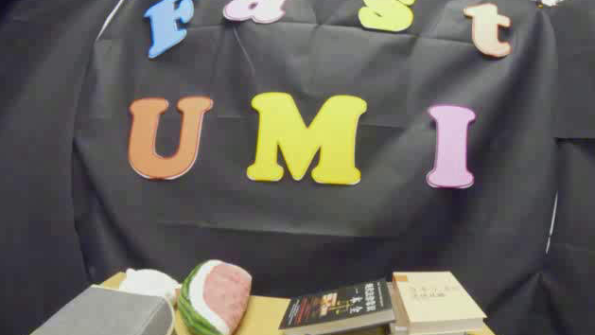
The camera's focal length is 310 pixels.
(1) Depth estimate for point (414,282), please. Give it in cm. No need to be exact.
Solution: That's 63 cm.
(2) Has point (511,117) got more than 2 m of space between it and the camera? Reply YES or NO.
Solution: NO.
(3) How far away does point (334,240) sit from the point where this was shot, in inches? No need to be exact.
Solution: Somewhere near 37 in.
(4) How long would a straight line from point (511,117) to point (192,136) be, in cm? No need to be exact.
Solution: Just about 114 cm.
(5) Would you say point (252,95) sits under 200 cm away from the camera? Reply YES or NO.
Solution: YES.
